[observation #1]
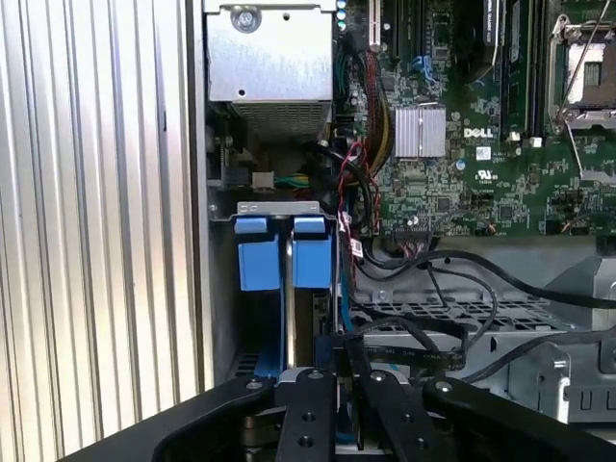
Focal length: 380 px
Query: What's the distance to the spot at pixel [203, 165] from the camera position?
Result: 19.0cm
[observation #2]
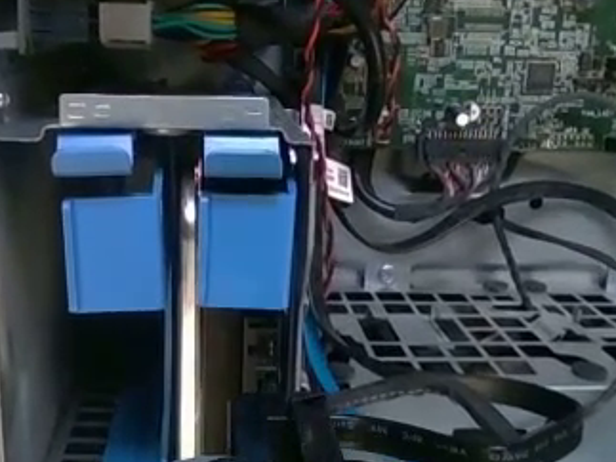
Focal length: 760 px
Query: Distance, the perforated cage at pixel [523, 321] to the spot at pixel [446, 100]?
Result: 8.9cm
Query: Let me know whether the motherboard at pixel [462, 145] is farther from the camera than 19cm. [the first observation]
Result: yep
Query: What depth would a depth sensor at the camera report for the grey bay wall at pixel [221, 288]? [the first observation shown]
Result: 23.0cm
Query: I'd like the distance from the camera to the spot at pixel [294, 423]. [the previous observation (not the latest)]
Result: 7.9cm
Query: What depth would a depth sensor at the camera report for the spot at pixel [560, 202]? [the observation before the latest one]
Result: 34.1cm
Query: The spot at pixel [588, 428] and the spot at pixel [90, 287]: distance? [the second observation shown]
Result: 17.3cm
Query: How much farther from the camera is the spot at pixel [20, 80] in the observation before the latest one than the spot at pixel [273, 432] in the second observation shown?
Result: 20.4cm
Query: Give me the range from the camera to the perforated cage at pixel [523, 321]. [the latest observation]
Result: 29.7cm
